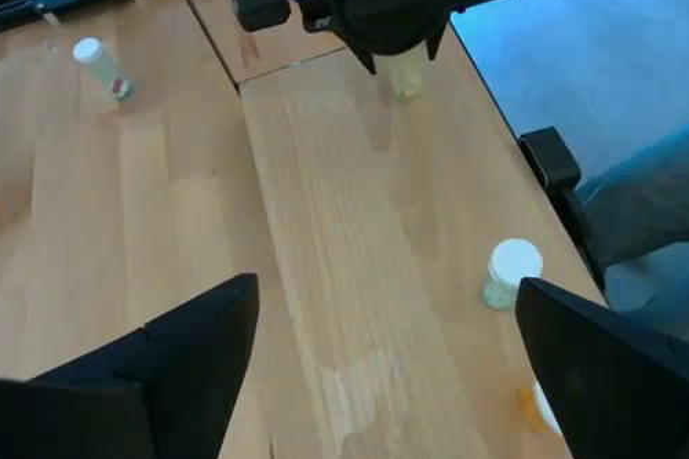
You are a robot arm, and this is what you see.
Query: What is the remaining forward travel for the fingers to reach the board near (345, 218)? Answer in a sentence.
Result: The board near (345, 218) lies ahead of the gripper tips, along the gripper axis, by 21.6 cm.
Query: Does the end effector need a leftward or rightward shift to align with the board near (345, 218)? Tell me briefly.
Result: The board near (345, 218) lies to the gripper's left.
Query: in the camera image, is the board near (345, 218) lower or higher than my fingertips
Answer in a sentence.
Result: The board near (345, 218) is higher in the camera image.
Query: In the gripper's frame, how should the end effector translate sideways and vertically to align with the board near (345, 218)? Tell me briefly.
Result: Move the gripper 1.3 cm left and 5.5 cm down.
